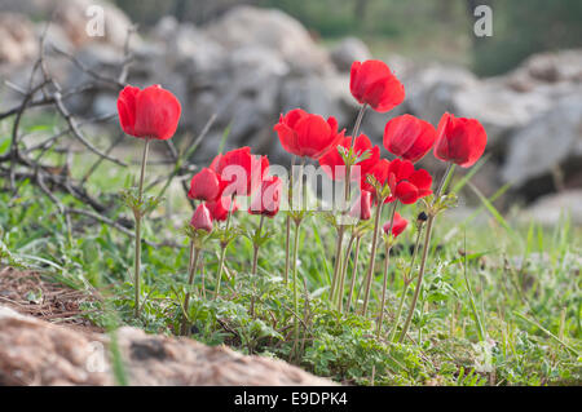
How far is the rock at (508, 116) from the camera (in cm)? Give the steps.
Opposite edges: (488, 141), (553, 98)
Actual size: about 28.8 cm
Size in the image = sqrt((553 - 488)^2 + (141 - 98)^2) = 78 px
Focal length: about 1870 px
Depth = focal length * actual size / size in the image = 1870 * 28.8 / 78 = 690.5 cm
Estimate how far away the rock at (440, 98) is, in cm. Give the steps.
Opposite edges: (404, 81), (476, 81)
Actual size: about 27.6 cm
Size in the image = 476 - 404 = 72 px
Depth = focal length * actual size / size in the image = 1870 * 27.6 / 72 = 716.8 cm
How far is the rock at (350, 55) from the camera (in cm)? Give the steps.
Opposite edges: (332, 63), (365, 44)
Actual size: about 21.7 cm
Size in the image = sqrt((365 - 332)^2 + (63 - 44)^2) = 38 px
Depth = focal length * actual size / size in the image = 1870 * 21.7 / 38 = 1067.9 cm
